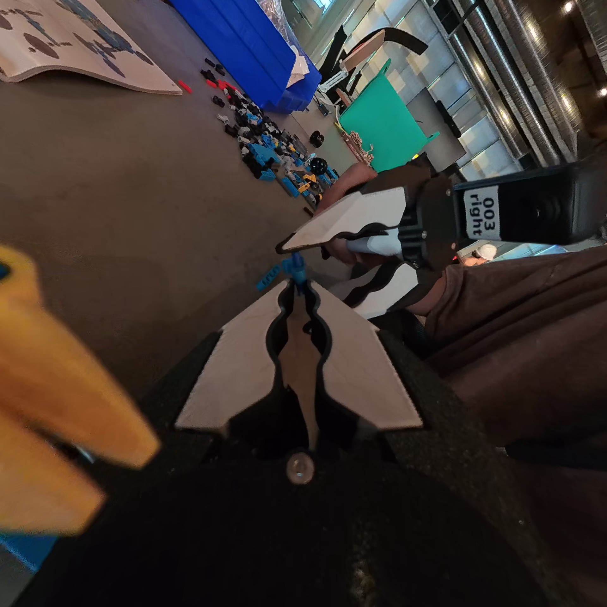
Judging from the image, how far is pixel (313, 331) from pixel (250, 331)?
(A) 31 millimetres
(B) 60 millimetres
(A) 31 millimetres
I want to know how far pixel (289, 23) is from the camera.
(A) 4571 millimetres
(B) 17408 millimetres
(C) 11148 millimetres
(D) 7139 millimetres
(A) 4571 millimetres
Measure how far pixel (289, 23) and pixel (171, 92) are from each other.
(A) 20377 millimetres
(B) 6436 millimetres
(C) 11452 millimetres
(B) 6436 millimetres
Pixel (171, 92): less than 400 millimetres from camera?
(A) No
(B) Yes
(B) Yes
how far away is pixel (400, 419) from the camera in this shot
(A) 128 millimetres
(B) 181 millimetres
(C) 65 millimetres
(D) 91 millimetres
(C) 65 millimetres
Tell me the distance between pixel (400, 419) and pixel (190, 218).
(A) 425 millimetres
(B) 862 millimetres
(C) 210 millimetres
(C) 210 millimetres
